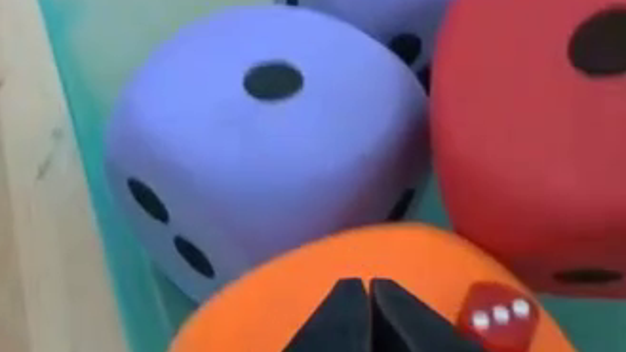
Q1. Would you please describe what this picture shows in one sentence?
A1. Dark gripper fingertips are in front of a rounded orange object, with a little red die with white dots beside them and big purple and red dice with black dots behind.

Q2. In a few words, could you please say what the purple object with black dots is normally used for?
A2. Rolling numbers in games

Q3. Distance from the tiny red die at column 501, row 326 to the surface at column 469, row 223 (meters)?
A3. Roughly 0.035 m.

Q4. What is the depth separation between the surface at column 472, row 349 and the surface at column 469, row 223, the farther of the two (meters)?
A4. Roughly 0.071 m.

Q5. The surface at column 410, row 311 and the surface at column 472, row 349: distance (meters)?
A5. Roughly 0.015 m.

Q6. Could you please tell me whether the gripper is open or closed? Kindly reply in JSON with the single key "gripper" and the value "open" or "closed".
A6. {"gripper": "closed"}

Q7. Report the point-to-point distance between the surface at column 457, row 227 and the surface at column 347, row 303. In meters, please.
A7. Roughly 0.068 m.

